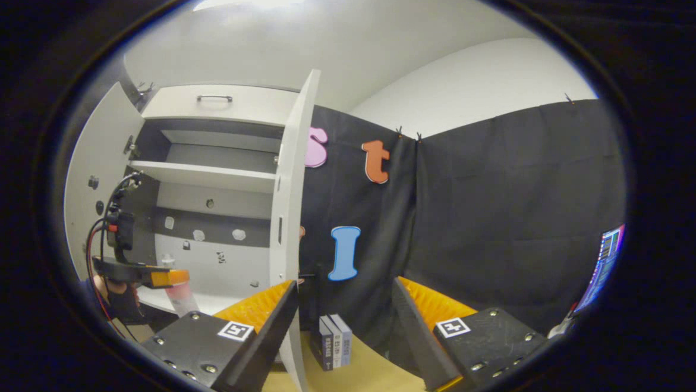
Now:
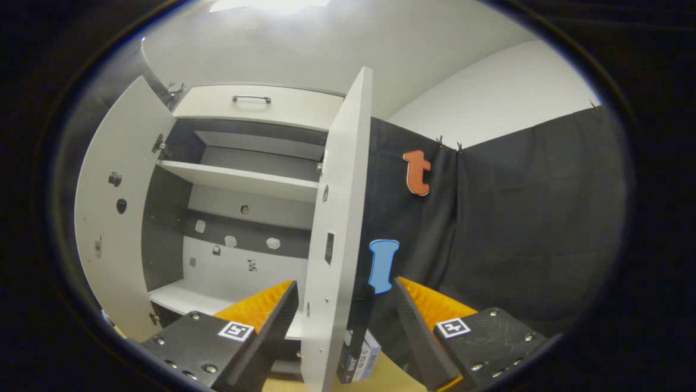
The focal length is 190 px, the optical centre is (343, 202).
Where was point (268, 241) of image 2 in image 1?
[234, 232]
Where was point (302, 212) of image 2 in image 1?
[263, 202]
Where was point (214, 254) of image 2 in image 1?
[185, 249]
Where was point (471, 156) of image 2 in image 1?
[430, 146]
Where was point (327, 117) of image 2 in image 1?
[284, 113]
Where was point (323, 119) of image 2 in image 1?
[281, 114]
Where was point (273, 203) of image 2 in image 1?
[236, 196]
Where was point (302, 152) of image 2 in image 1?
[262, 146]
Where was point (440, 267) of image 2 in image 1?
[402, 252]
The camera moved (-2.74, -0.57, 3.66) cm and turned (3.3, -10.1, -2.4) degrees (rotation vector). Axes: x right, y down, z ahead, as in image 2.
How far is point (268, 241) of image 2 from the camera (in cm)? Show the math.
Same point in image 1: (234, 232)
Lens distortion: too large to triangulate
Depth by eye ≈ 65.3 cm
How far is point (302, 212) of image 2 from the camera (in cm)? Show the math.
Same point in image 1: (263, 202)
Lens distortion: small
Corrected for the turn = (263, 202) rotated by (-3.3, 10.1, 2.4) degrees = (300, 210)
Disparity in x = 300 - 302 = -2 px, too small to triangulate
Depth by eye ≈ 70.3 cm
